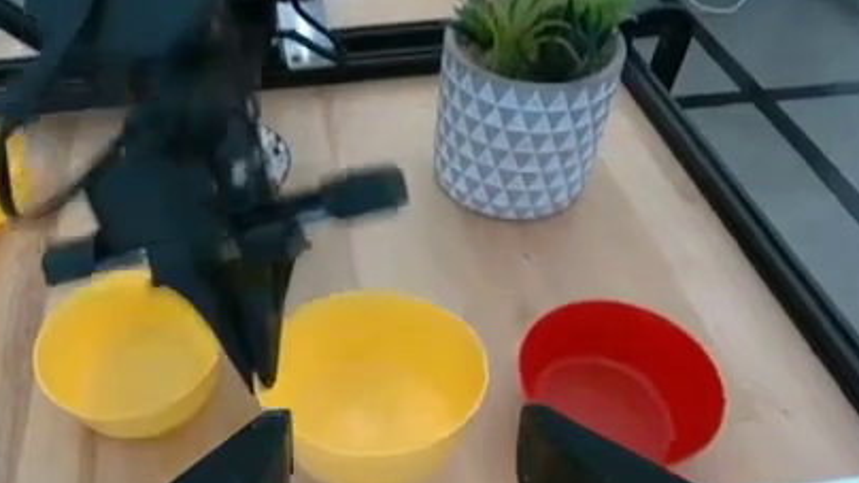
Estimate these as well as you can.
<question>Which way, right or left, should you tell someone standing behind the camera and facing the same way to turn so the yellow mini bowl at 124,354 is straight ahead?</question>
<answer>Left</answer>
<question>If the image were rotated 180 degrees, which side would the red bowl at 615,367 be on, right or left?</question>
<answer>Left</answer>
